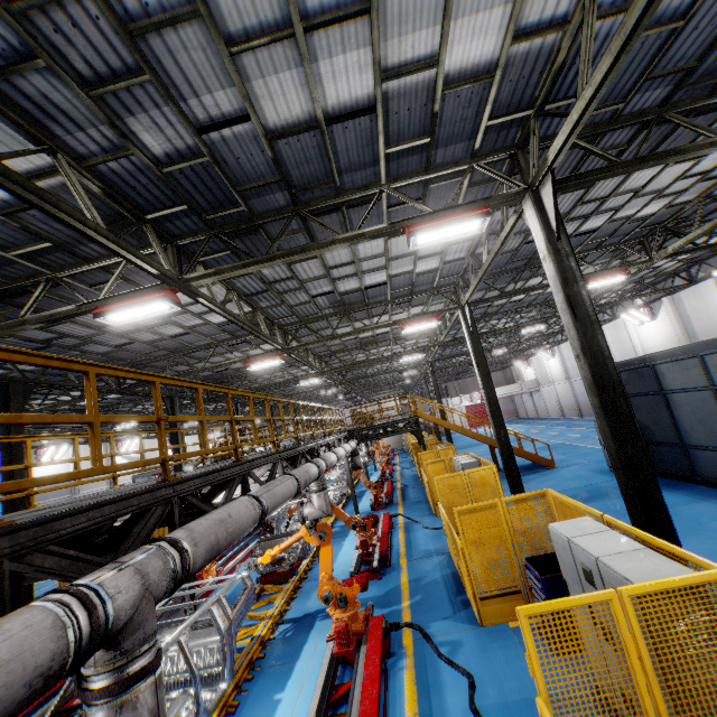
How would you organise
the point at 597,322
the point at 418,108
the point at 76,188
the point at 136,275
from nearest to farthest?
the point at 76,188, the point at 418,108, the point at 597,322, the point at 136,275

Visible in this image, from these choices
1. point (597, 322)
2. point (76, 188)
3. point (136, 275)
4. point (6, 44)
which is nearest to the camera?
point (6, 44)

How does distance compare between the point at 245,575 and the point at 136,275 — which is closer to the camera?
the point at 245,575

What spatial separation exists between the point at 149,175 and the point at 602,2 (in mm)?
7210

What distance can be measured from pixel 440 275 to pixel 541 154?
6.03m

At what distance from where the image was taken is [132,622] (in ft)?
8.70

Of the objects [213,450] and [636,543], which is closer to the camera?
[636,543]

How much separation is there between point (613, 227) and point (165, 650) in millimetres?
16895

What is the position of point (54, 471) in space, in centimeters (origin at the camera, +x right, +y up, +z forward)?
(-2360, -873, 2781)

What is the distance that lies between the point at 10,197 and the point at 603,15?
944 centimetres

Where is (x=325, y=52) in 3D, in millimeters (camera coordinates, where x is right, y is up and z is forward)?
(-438, 4060, 4750)

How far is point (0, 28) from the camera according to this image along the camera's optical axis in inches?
149

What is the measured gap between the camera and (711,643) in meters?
3.46

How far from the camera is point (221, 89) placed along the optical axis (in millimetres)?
4922

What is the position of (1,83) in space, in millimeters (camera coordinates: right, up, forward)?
(-4253, 3279, 4273)

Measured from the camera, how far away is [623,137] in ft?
26.0

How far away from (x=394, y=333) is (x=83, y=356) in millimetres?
14934

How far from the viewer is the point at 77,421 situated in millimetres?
3275

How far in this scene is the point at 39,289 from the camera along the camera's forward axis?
7949 millimetres

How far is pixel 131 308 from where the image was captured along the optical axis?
7.34 meters

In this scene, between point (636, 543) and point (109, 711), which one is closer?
point (109, 711)

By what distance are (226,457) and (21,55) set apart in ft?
68.2

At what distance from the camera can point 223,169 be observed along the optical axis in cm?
626
